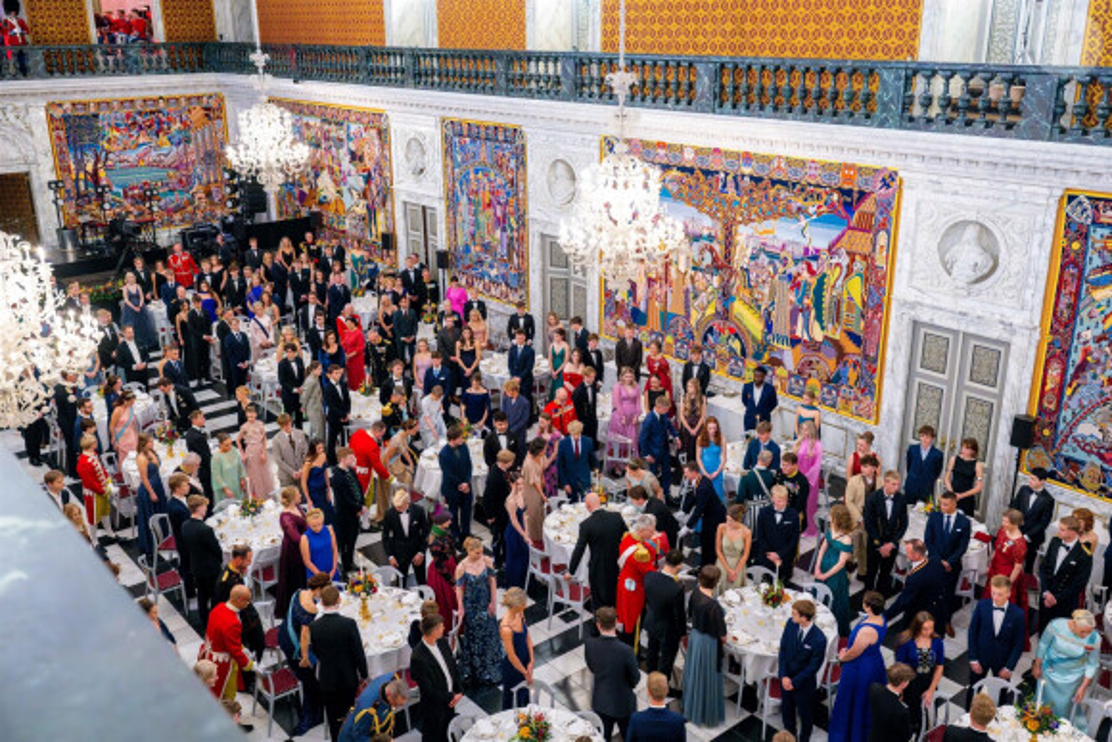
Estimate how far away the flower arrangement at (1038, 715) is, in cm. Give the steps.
Endpoints: (1021, 700), (1053, 734)
True size ≈ 31.2 cm
Size in the image = √((1053 - 1021)² + (734 - 700)²) = 47 px
Focal length ≈ 960 px
Distance = focal length × true size / size in the image = 960 × 31.2 / 47 = 637.3 cm
